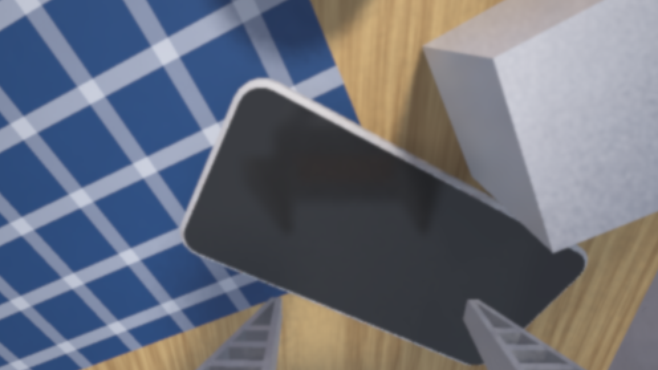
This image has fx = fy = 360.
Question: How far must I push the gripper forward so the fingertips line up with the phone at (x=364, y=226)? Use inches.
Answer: about 1.0 in

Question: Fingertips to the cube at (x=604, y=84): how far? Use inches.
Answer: about 3.4 in

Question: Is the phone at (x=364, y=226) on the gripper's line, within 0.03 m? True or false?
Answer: true

